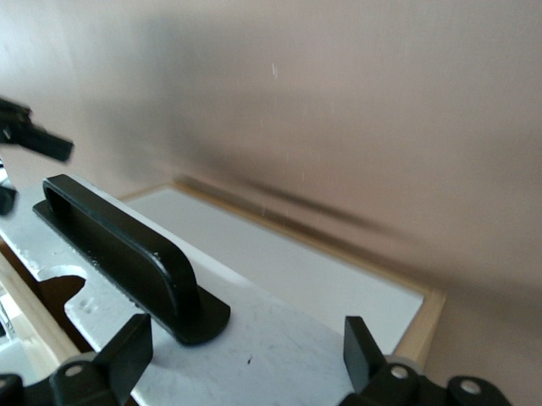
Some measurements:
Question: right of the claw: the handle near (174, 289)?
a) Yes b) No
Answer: b

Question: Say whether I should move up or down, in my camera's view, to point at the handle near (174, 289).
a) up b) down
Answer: a

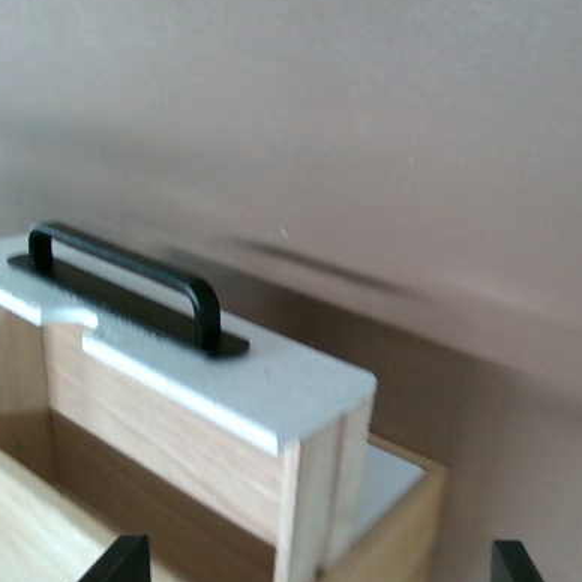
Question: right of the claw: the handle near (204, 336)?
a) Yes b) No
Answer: b

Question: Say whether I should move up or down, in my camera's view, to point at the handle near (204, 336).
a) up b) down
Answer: a

